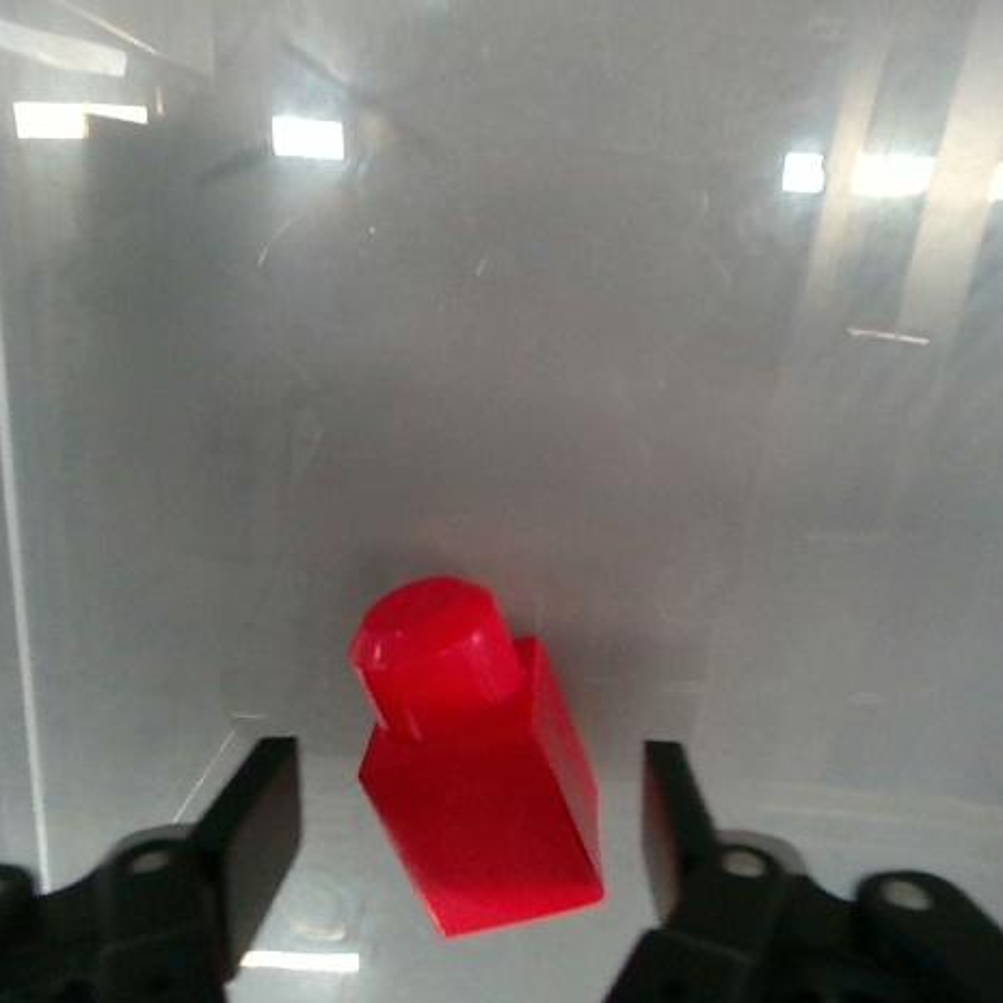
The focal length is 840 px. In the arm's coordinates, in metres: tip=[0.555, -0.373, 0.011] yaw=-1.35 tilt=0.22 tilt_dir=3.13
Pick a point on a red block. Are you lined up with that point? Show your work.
Red block: pixel (472, 798)
Spot straight below the gripper: (468, 810)
Offset right in the picture ≈ 0.005 m
Offset up in the picture ≈ 0.020 m
Picture right, in the arm's axes = (cos(yaw), sin(yaw)) = (cos(-1.35), sin(-1.35)) = (0.219, -0.976)
Picture up, in the arm's axes = (-sin(yaw), cos(yaw)) = (0.976, 0.219)
Move = offset right · picture right + offset up · picture up = 0.005 · (0.219, -0.976) + 0.020 · (0.976, 0.219) = (0.021, 0.000) m
Target = tip + move = (0.555, -0.373) + (0.021, 0.000) = (0.576, -0.373) m
Length of the move = √(0.021² + 0.000²) = 0.021 m
Lined up (within 0.02 m)? 0.021 ≥ 0.02, so no
